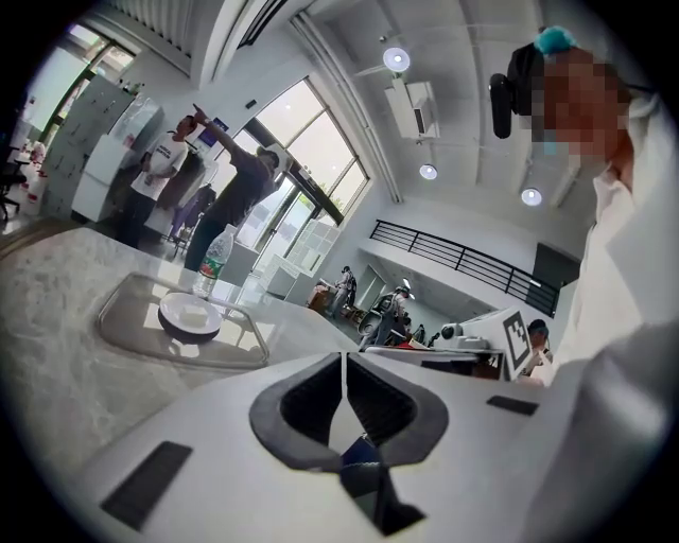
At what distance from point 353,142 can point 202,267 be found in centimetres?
512.3

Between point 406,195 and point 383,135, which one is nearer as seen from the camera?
point 383,135

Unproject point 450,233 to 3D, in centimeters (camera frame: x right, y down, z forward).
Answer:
(334.4, -116.2, 429.0)

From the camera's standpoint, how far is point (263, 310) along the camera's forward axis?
0.585 meters

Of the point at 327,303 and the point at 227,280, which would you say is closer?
the point at 227,280

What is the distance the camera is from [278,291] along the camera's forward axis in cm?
306.1

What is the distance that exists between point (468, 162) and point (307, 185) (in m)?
4.604

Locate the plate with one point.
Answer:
(191, 314)

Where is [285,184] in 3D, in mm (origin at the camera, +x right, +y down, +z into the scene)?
(-1264, -2010, 3289)

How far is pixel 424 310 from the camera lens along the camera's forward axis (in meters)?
5.770

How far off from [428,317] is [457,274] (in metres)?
2.465

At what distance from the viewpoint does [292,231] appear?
12.489 ft

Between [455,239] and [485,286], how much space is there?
1.631m

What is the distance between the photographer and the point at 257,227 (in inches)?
125.23

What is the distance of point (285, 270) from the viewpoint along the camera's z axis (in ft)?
9.879

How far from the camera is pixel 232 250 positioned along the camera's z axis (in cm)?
158.6

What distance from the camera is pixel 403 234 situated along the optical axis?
16.528ft
